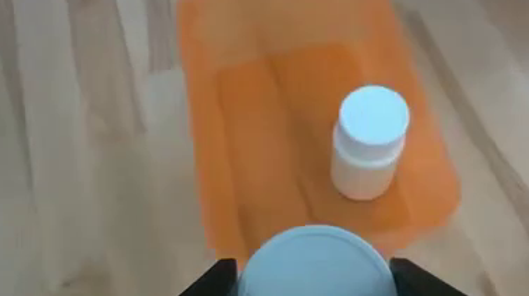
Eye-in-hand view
Seen from the wrist camera, is moving the orange basket at pixel column 290, row 32 toward the white pill bottle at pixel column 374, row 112 a move to the right or to the left? Return JSON. -> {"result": "right"}
In the robot's view, is the white pill bottle wider than 0.015 m? Return JSON. -> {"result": true}
In this photo, which way must the white pill bottle travel vertically to reach the orange basket at pixel column 290, row 32: up or down? Return JSON. -> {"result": "up"}
Relative to where the orange basket at pixel column 290, row 32 is, is the white pill bottle farther from the lens or closer to it? Return JSON. -> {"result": "closer"}
